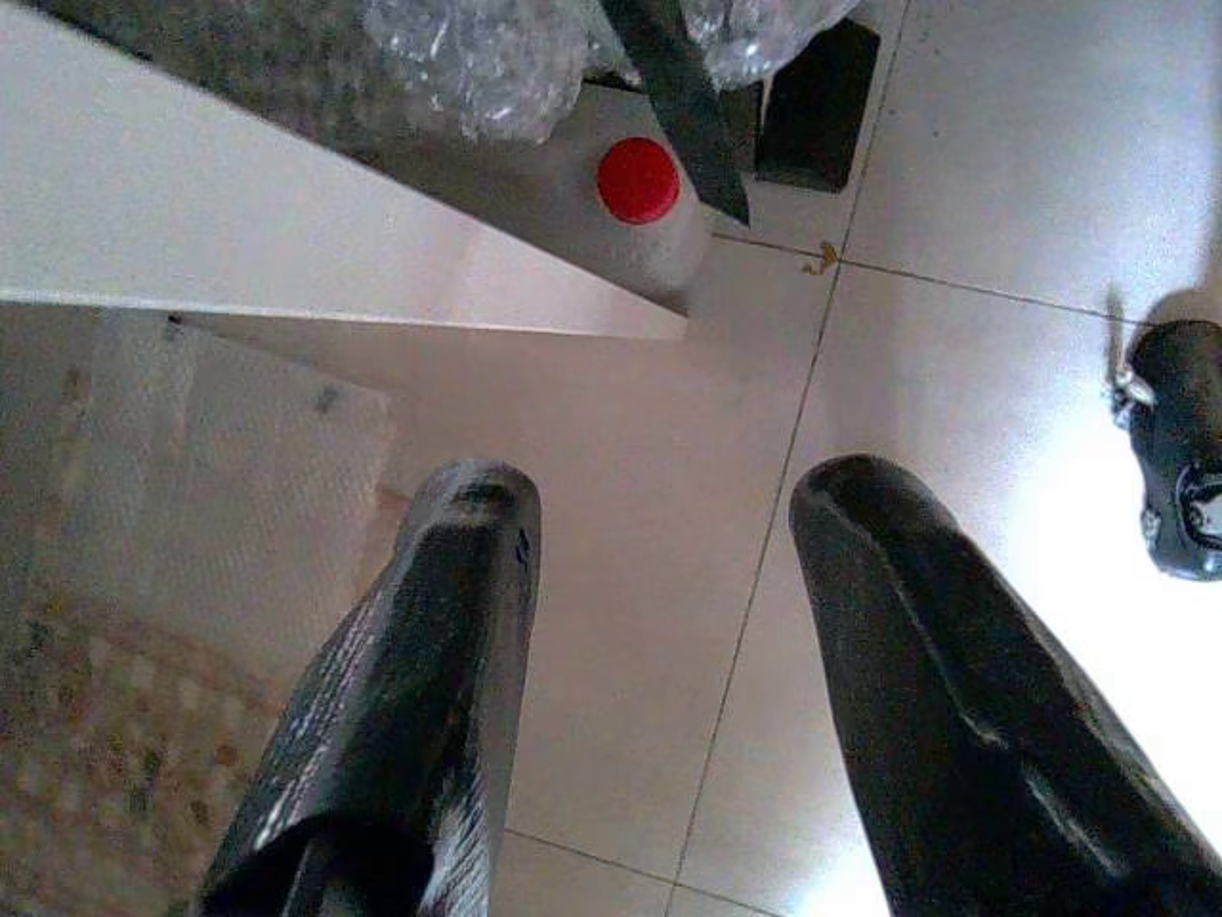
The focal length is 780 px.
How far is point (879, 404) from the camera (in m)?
0.63
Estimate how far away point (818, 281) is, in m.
0.63
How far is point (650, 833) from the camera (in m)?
0.72
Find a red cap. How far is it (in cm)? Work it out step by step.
Position in the image: (640, 182)
Opposite edges: (638, 136), (638, 224)
Apparent size = 224 - 136 = 88 px
Real size: about 4.3 cm
Distance from the camera = focal length * real size / apparent size = 780 * 4.3 / 88 = 38.1 cm
